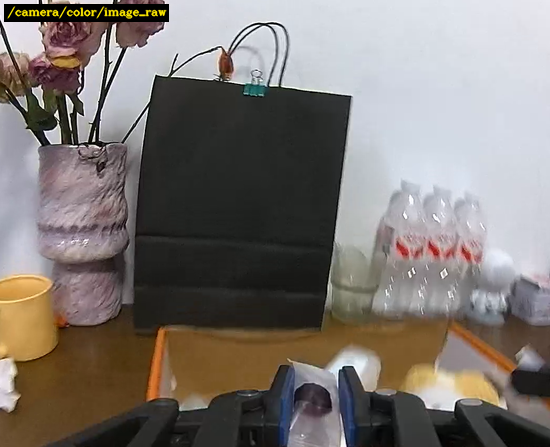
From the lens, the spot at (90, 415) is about 31 cm away.
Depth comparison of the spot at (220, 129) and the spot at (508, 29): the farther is the spot at (508, 29).
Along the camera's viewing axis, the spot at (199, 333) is 36 cm out.
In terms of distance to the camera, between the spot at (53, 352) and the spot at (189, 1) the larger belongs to the spot at (189, 1).
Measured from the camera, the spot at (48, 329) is 40 cm away.
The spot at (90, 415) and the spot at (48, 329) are 14 cm apart.
